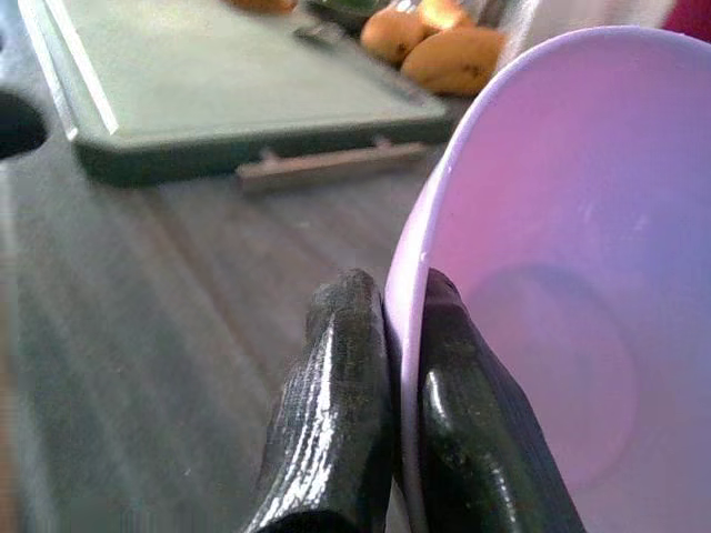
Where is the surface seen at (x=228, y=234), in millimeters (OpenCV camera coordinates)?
(-65, -13, 229)

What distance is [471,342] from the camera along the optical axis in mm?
63

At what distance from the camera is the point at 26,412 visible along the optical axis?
0.481 feet

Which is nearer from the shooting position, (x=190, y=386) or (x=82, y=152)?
(x=190, y=386)

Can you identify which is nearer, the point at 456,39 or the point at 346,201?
the point at 346,201

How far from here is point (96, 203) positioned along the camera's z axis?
0.230 meters

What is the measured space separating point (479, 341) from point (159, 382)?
136 millimetres

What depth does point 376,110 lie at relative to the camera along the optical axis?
338mm

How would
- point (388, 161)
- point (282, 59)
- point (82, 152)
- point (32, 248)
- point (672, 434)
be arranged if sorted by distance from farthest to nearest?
point (282, 59), point (388, 161), point (82, 152), point (32, 248), point (672, 434)

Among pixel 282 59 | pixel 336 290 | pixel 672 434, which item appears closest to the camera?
pixel 336 290

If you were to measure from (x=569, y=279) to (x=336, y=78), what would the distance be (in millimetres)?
294

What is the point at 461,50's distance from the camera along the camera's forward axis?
425 mm

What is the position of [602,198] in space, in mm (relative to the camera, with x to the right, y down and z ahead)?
(76, -19, 136)

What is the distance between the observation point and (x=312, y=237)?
0.241 meters

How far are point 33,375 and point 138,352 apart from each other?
0.109ft

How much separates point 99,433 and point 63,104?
0.218 metres

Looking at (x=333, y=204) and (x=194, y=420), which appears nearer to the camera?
(x=194, y=420)

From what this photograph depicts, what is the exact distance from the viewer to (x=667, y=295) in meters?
0.143

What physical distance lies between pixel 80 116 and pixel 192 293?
0.453 feet

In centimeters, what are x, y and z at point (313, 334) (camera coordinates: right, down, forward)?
(-0.6, 1.1, 6.9)

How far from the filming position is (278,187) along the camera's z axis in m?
0.264

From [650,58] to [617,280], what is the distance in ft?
0.249

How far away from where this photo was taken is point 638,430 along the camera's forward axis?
141 millimetres
